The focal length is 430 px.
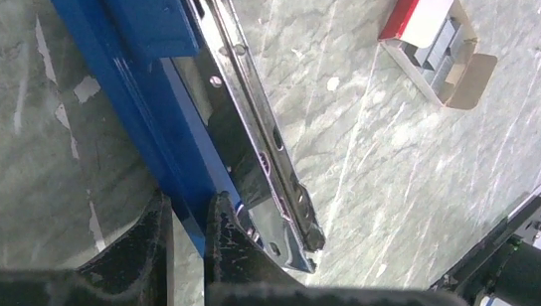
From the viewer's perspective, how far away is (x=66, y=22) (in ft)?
0.34

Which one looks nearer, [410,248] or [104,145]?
[104,145]

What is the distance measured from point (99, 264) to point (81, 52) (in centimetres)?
6.0

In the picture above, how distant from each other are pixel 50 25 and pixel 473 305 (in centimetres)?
45.1

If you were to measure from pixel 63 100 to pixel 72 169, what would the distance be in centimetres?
2.2

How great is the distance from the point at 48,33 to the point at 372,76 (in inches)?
6.03

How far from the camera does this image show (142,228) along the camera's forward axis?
0.10 meters

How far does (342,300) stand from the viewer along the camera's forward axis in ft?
0.11

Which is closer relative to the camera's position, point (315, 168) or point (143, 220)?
point (143, 220)

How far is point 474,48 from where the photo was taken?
25.7 cm

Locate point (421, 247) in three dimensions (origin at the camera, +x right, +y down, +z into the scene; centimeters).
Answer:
(11.1, 7.1, 33.8)

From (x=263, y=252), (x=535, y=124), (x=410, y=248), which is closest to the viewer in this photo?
(x=263, y=252)

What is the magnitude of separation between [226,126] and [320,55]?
73mm

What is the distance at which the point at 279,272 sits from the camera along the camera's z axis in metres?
0.08

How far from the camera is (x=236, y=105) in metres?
0.12

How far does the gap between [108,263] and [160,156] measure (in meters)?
0.05

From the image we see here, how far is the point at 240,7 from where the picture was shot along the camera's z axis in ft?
0.48

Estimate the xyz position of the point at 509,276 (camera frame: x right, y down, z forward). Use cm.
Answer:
(22.4, 11.7, 43.7)

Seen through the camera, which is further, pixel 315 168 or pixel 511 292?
pixel 511 292

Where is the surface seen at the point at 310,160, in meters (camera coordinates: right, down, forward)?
(0.018, 0.003, 0.204)

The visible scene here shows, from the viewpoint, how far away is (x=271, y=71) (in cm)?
16.8

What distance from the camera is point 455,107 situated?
0.841 ft

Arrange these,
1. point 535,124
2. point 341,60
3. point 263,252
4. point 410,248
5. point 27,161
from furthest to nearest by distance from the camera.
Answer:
point 535,124 > point 410,248 > point 341,60 > point 27,161 > point 263,252
